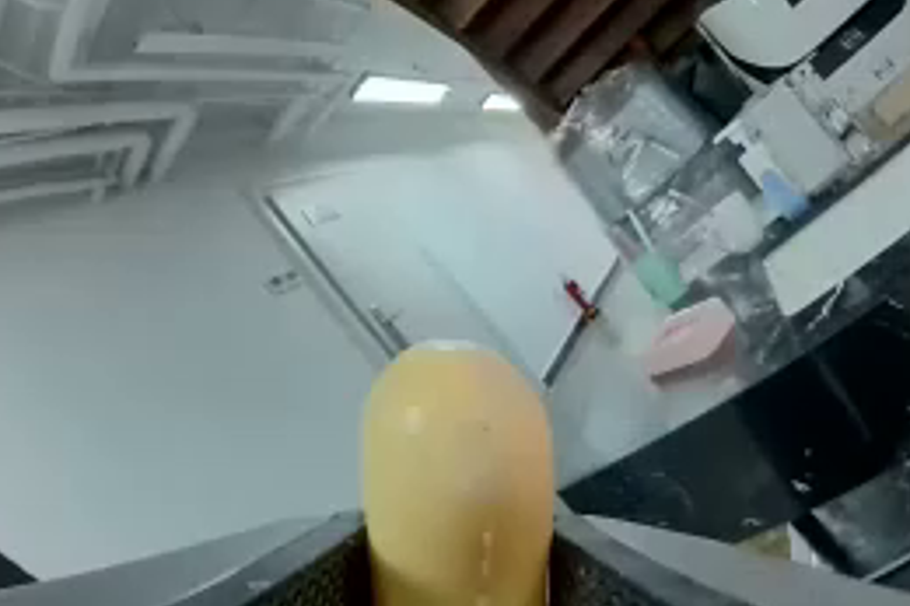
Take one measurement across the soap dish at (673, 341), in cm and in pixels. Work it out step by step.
True span ≈ 11.8 cm
Edge pixels: (645, 369), (729, 312)
Span in the image = √((729 - 645)² + (369 - 312)²) = 102 px
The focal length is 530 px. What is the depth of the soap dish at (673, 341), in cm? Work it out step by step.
Distance from the camera = focal length · true span / span in the image = 530 · 11.8 / 102 = 61.3 cm
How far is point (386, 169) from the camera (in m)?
3.745
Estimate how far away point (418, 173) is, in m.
3.998
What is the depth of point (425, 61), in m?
4.067
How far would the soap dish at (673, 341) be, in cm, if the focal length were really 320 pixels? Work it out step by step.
Distance from the camera = focal length · true span / span in the image = 320 · 11.8 / 102 = 37.0 cm
